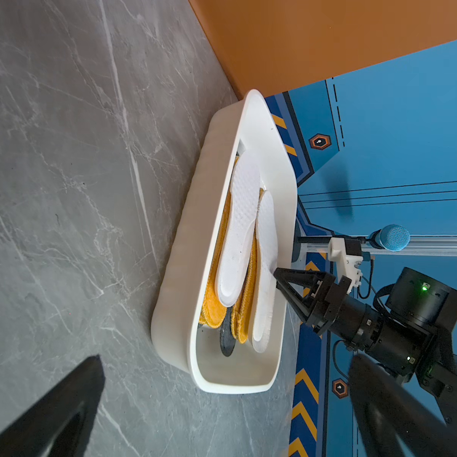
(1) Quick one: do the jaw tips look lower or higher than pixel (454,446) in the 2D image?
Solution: Higher
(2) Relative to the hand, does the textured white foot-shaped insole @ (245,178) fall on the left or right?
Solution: Right
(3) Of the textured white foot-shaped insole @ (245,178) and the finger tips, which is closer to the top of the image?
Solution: The textured white foot-shaped insole @ (245,178)
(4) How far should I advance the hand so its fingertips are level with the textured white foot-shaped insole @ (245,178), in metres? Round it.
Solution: 0.30 m
